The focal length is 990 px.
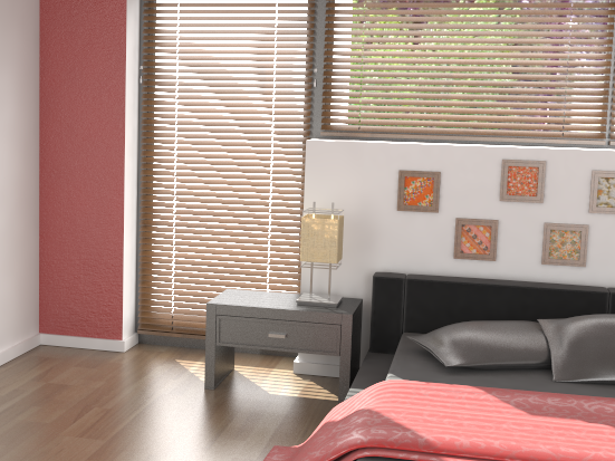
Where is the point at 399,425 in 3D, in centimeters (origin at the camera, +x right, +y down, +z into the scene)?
(29, 63, 322)

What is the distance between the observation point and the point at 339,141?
4974 millimetres

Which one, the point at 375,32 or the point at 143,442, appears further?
the point at 375,32

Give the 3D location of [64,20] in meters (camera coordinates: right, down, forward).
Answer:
(-1.31, -1.13, 5.23)

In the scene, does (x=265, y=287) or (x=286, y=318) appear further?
(x=265, y=287)

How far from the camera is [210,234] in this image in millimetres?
5404

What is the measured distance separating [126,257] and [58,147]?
705mm

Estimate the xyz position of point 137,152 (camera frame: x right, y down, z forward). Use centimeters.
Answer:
(-95, -44, 546)

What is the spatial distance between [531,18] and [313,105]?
117cm

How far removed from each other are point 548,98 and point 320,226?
4.37 ft

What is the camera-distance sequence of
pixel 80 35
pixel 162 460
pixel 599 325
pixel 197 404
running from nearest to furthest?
pixel 162 460, pixel 599 325, pixel 197 404, pixel 80 35

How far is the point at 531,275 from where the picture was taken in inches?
192

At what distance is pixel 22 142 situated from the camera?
5.14 meters

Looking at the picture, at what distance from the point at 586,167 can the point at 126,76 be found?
2368mm

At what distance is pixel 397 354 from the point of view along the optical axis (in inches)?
172

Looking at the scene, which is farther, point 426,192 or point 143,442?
point 426,192

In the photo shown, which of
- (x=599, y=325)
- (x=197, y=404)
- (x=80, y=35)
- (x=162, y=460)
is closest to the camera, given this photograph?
(x=162, y=460)

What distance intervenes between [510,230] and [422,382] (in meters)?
1.30

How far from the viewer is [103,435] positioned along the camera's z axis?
4025 millimetres

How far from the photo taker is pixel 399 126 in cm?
523

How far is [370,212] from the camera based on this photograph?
4.97 metres

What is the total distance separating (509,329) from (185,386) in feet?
5.12

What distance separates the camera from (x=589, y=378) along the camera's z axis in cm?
402
